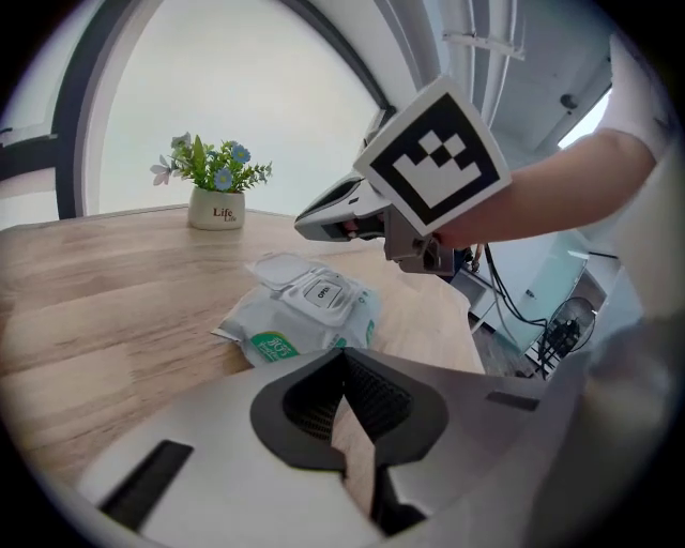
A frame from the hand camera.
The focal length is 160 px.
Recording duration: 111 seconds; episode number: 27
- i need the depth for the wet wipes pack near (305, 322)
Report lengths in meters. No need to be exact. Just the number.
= 0.13
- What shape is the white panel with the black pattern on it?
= The white panel is square.
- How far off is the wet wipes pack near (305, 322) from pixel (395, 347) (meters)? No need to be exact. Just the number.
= 0.14
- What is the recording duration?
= The recording duration is 111 seconds.
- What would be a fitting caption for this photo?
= A gripper faces an open pack of wipes on a wooden table, with a potted plant and a second handheld gripper nearby.
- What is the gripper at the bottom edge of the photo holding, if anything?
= It does not appear to be holding anything.
